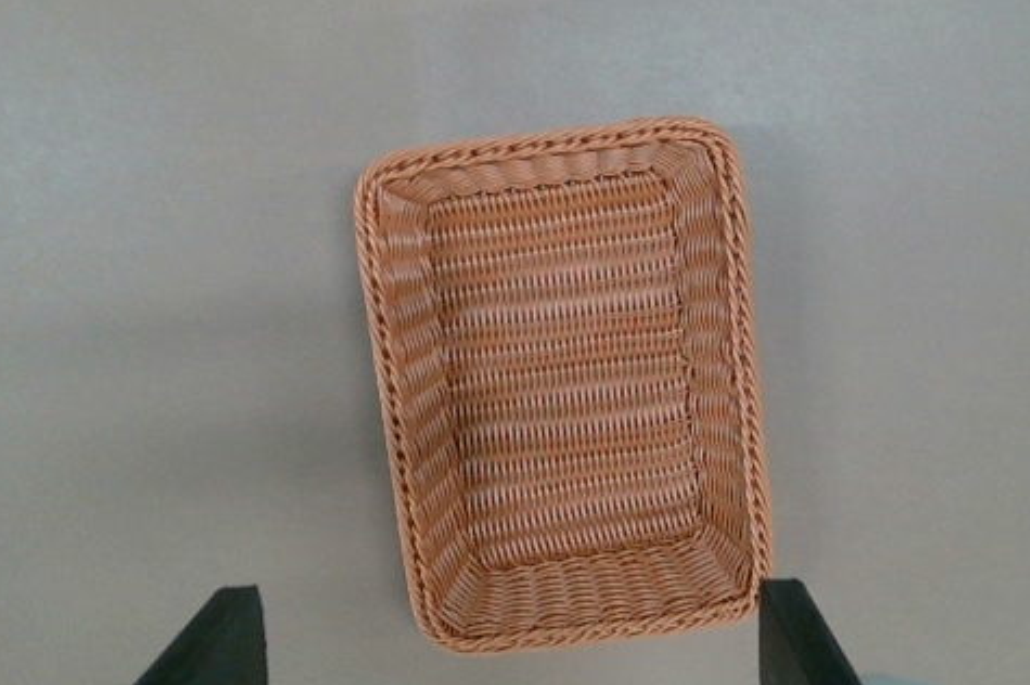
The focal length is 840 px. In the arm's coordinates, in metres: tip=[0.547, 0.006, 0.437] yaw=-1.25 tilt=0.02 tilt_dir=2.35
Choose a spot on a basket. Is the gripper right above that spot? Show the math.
Basket: at (556, 278)
Spot straight below the gripper: (558, 301)
Offset right in the image ≈ -0.001 m
Offset up in the image ≈ 0.016 m
Image right, in the arm's axes = (cos(yaw), sin(yaw)) = (cos(-1.25), sin(-1.25)) = (0.315, -0.949)
Image up, in the arm's axes = (-sin(yaw), cos(yaw)) = (0.949, 0.315)
Move = offset right * image right + offset up * image up = -0.001 * (0.315, -0.949) + 0.016 * (0.949, 0.315) = (0.015, 0.006) m
Target = tip + move = (0.547, 0.006) + (0.015, 0.006) = (0.562, 0.012) m
Distance to move = sqrt(0.015^2 + 0.006^2) = 0.016 m
Lined up (within 0.02 m)? 0.016 < 0.02, so yes
